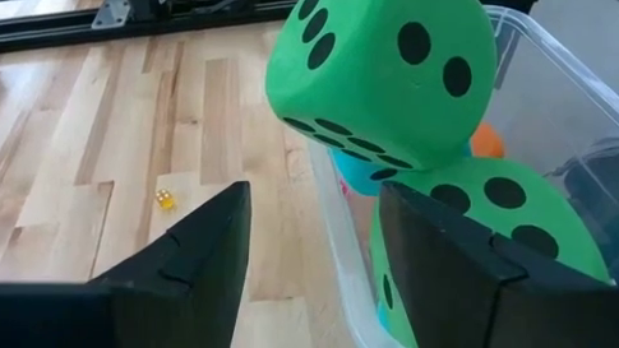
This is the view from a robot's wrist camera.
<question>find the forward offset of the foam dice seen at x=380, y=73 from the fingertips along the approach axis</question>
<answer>Roughly 0.057 meters.</answer>
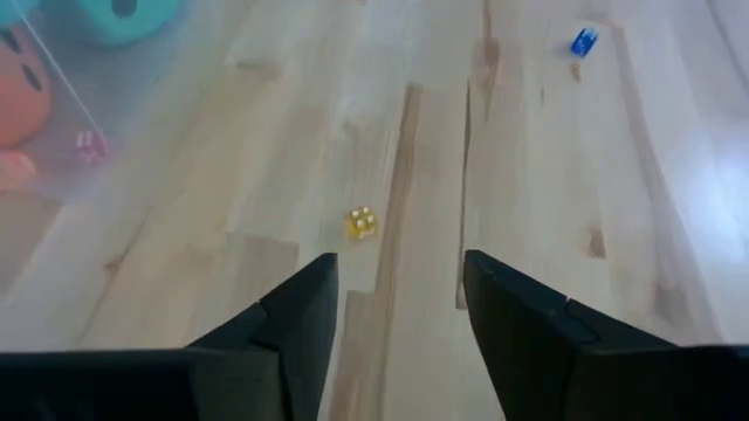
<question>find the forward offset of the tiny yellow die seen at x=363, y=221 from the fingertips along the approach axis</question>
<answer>Roughly 0.105 meters.</answer>
